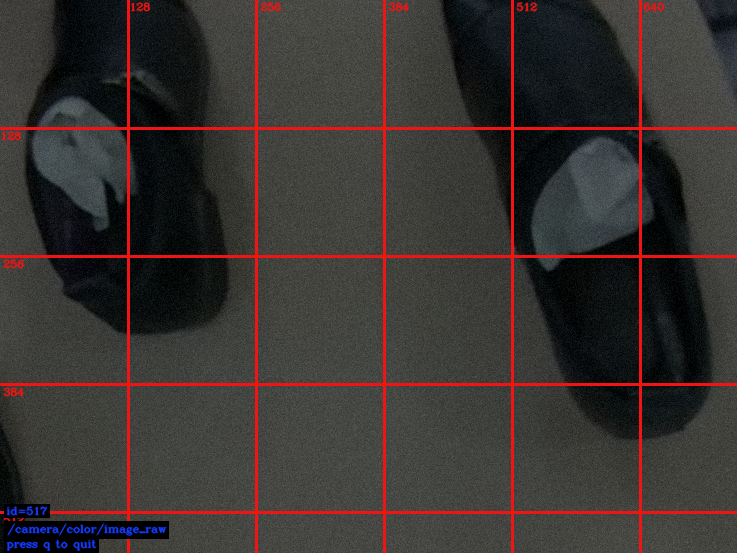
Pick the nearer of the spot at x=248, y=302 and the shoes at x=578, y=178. the shoes at x=578, y=178
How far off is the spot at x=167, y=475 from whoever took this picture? approximately 445 millimeters
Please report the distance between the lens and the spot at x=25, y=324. approximately 481 millimeters
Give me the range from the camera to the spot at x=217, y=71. approximately 464 millimeters
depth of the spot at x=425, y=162 approximately 425 millimeters
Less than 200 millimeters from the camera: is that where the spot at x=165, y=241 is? no
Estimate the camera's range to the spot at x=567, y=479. approximately 388 millimeters
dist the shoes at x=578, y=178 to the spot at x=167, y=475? approximately 286 millimeters
